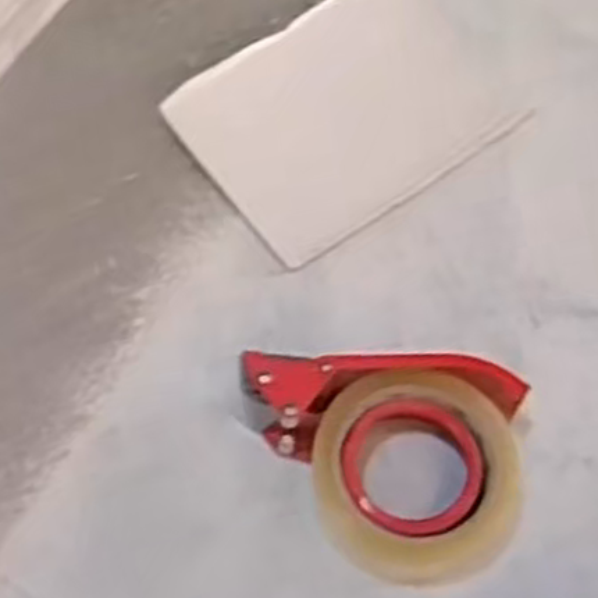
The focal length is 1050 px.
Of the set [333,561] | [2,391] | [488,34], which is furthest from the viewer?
[488,34]

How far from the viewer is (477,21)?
71.8cm

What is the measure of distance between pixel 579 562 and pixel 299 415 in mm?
164

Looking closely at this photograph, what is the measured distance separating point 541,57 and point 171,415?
0.35 m

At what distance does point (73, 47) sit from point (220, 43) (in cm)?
10.2

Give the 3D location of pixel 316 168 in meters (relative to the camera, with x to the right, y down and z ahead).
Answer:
(0.011, -0.082, 0.661)

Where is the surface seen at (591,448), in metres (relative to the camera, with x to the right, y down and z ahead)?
(0.160, 0.082, 0.586)

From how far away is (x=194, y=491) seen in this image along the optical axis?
1.879 ft

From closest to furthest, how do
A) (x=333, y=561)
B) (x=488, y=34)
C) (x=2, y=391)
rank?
(x=333, y=561) → (x=2, y=391) → (x=488, y=34)

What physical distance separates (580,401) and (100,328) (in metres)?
0.28

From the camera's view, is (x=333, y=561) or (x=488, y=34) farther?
(x=488, y=34)

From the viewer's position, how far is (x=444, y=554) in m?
0.54

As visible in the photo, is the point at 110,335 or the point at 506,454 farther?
the point at 110,335

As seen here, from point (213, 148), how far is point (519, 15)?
234 mm

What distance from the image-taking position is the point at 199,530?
56.2 cm

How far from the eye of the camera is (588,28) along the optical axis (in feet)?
2.39

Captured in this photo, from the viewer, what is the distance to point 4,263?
2.119ft

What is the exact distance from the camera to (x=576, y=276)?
2.097 ft

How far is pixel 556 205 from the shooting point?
66.0cm

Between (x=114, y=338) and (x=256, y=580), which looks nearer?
(x=256, y=580)

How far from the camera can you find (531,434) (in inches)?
23.15

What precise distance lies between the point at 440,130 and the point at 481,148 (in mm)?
29

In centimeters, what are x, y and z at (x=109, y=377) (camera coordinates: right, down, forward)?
(-11.0, 4.6, 60.7)
